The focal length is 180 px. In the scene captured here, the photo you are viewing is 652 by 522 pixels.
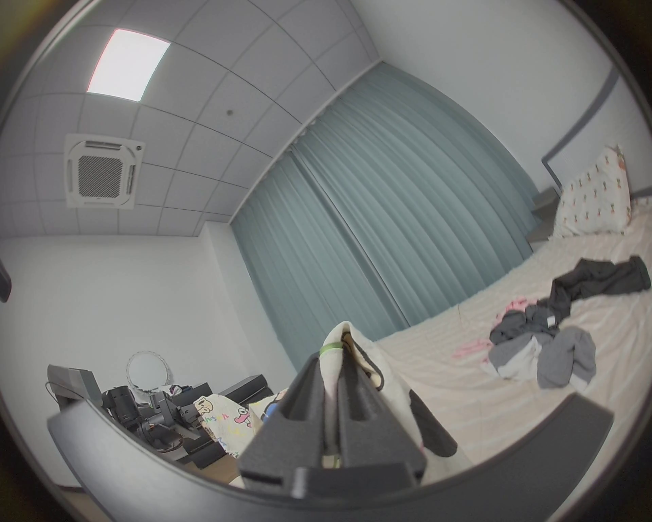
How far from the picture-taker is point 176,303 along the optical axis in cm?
185.9

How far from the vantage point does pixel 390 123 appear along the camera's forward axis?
1.433 m

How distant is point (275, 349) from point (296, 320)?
54.7 cm

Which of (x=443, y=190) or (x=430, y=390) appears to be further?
(x=443, y=190)

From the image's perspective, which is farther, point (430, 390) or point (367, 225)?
point (367, 225)

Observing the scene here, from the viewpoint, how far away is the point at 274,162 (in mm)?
2215

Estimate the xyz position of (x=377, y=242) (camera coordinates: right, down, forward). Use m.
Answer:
(0.489, -0.171, 1.595)

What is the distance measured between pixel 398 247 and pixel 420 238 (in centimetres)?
21.7

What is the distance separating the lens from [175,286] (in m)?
1.952

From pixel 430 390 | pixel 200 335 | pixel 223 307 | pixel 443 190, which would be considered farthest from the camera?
pixel 223 307

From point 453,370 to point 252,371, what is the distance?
229.4cm

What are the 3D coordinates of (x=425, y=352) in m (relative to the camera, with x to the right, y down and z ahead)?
(0.519, 0.469, 0.772)

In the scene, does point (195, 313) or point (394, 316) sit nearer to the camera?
point (394, 316)

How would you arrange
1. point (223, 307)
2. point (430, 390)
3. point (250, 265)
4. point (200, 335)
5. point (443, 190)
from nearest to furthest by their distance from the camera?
1. point (430, 390)
2. point (443, 190)
3. point (200, 335)
4. point (223, 307)
5. point (250, 265)

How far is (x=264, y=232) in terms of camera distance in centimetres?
237.1

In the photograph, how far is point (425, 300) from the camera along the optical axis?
1391 millimetres

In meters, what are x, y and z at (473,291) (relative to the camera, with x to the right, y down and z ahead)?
(1.228, 0.250, 1.182)

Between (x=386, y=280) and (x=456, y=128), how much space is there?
159.5 cm

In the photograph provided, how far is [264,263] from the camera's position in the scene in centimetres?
238.4

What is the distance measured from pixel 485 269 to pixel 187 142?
3.072 metres

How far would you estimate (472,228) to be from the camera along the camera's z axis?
3.849ft

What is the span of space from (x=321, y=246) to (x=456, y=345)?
1.521 m

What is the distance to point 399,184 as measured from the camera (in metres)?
1.459
